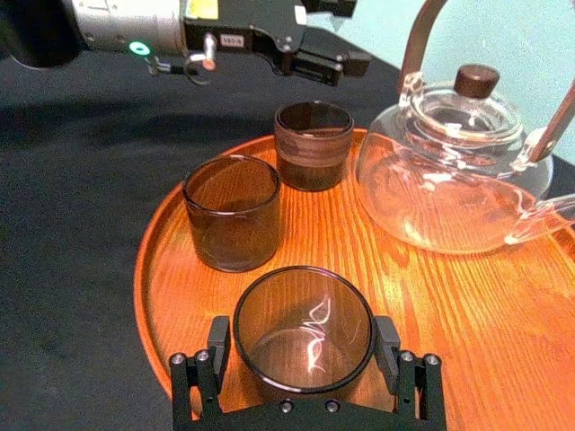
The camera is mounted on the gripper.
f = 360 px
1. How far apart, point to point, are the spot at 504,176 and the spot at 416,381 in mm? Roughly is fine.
about 158 mm
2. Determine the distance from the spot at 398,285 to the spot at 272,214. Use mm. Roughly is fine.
about 104 mm
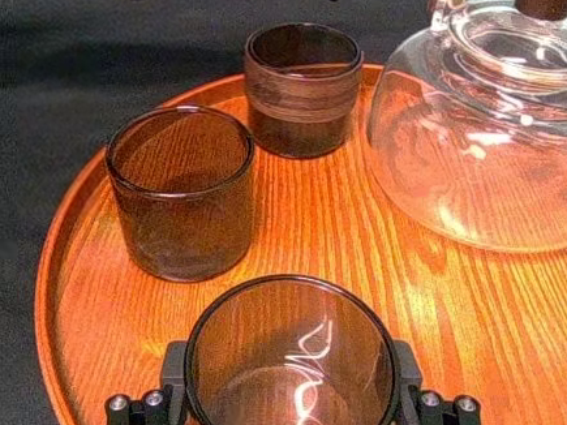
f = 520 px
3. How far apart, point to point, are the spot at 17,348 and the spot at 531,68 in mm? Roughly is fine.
about 260 mm
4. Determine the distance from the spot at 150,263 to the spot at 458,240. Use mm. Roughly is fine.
about 159 mm
